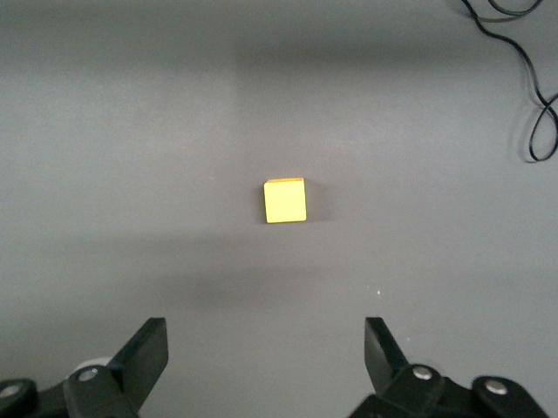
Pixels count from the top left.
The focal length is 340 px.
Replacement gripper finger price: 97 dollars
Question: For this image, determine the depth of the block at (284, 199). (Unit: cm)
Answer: It's roughly 41.6 cm from the lens.

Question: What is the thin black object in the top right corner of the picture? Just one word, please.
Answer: Cable

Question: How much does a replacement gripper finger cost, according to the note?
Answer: A replacement gripper finger costs 97 dollars.

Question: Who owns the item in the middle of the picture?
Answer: The photo can't tell me who owns it.

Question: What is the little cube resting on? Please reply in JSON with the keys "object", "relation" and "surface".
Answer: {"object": "cube", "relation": "on", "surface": "grey surface"}

